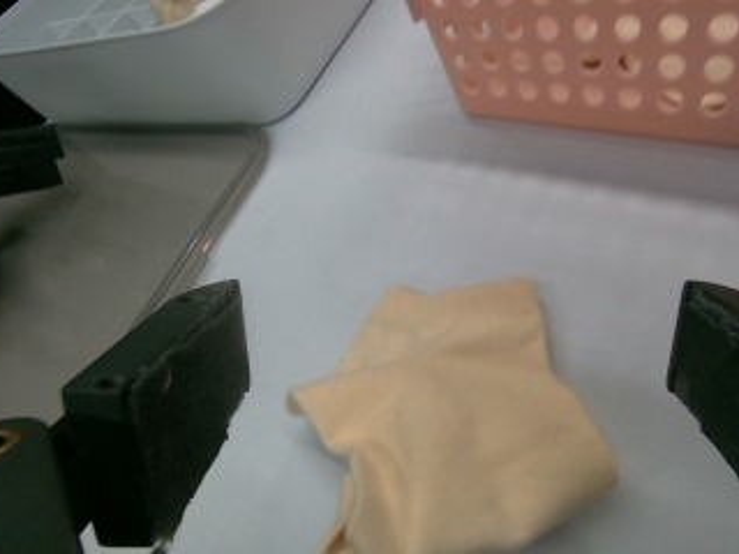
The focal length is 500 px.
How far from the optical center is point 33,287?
0.337 meters

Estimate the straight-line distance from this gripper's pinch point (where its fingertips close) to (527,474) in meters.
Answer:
0.067

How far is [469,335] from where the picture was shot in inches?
7.05

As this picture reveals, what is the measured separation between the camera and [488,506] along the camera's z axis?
143mm

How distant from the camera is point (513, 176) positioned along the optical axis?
0.223 meters

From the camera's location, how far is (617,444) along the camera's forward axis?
0.146 m

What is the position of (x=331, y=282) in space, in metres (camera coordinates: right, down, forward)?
(-0.017, 0.003, 0.235)

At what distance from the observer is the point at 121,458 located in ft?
0.212

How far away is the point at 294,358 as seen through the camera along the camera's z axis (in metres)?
0.219

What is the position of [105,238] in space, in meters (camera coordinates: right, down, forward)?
(-0.167, -0.024, 0.335)

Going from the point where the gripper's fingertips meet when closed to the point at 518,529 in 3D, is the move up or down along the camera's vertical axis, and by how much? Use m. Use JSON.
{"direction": "down", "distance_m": 0.064}

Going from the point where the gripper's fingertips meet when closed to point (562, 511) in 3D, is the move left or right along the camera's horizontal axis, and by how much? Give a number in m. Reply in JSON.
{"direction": "right", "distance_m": 0.035}

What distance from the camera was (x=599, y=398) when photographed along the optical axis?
0.155 meters

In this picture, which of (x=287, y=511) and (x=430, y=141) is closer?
(x=287, y=511)

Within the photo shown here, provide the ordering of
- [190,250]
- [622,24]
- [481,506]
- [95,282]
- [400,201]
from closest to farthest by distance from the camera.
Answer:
[481,506] → [622,24] → [400,201] → [190,250] → [95,282]

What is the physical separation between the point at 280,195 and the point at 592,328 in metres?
0.187

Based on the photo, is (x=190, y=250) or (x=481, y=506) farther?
(x=190, y=250)

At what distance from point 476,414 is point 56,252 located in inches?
12.27

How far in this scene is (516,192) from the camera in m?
0.217

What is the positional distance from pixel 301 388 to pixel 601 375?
107 millimetres

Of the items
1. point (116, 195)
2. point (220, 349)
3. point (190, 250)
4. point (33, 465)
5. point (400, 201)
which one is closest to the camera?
point (33, 465)

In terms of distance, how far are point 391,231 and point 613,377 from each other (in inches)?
4.66

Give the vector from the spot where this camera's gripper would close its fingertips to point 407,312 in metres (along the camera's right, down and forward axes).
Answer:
(-0.004, 0.008, 0.092)

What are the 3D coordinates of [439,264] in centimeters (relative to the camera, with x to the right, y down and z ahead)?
(3.1, -0.5, 21.4)

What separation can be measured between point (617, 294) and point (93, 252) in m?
0.306

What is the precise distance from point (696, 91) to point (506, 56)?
0.075 meters
